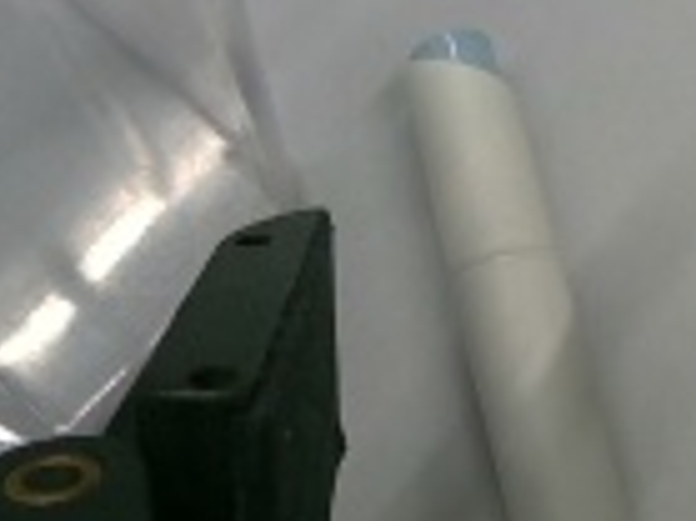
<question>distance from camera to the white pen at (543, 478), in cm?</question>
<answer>Somewhere near 11.3 cm.</answer>
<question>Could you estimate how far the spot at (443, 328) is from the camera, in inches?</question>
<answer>Around 5.1 in.</answer>
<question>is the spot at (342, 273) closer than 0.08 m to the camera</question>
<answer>no</answer>
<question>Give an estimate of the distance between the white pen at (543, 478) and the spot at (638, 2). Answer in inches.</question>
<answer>About 2.6 in, straight-line.</answer>
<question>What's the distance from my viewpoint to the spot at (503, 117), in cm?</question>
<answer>It's 12.6 cm away.</answer>
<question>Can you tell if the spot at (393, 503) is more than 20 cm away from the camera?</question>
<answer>no</answer>
